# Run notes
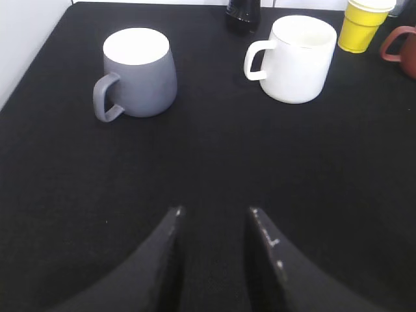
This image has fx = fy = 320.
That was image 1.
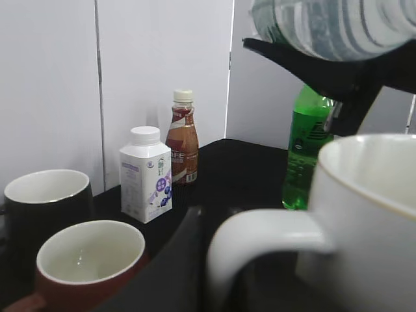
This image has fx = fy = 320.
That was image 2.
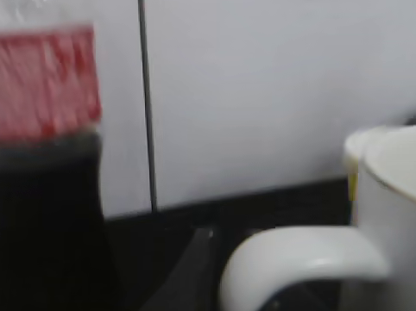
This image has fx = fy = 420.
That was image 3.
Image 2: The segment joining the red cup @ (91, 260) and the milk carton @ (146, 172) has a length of 165 mm.
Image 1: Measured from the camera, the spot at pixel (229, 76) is 471 mm away.
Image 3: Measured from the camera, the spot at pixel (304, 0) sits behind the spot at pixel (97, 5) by 49 mm.
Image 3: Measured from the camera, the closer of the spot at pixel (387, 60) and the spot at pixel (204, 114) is the spot at pixel (204, 114).
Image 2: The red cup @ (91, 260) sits 293 mm from the camera.
